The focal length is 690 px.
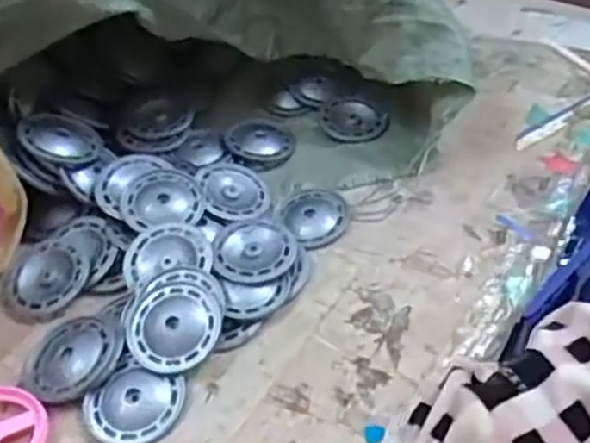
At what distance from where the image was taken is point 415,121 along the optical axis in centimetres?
58.7

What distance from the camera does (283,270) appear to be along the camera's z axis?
464 millimetres

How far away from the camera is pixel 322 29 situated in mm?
563

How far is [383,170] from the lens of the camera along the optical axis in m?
0.54

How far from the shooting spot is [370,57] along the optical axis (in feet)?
1.78

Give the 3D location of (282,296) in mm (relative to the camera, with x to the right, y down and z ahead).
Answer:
(-8, 50, 461)

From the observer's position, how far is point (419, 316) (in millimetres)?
445

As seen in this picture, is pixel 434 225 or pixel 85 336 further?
pixel 434 225

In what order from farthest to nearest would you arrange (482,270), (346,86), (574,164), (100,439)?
(346,86) → (574,164) → (482,270) → (100,439)

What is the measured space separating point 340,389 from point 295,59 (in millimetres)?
325

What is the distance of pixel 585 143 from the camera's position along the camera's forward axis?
1.816 ft

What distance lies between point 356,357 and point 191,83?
335 mm

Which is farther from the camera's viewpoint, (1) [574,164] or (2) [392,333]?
(1) [574,164]

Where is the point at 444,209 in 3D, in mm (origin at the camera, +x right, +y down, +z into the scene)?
(113, -9, 511)

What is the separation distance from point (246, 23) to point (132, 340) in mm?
304

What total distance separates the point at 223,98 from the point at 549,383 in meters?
0.45

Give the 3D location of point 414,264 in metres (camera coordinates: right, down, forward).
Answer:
(0.084, 0.030, 0.475)

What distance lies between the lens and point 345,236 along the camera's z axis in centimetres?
50.0

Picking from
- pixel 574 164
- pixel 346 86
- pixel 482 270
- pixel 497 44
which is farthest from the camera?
pixel 497 44

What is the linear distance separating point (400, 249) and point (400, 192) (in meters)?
0.06

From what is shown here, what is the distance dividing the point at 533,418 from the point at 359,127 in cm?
35.1

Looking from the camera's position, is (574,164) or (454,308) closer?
(454,308)

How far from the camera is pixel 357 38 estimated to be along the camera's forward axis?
1.812 feet
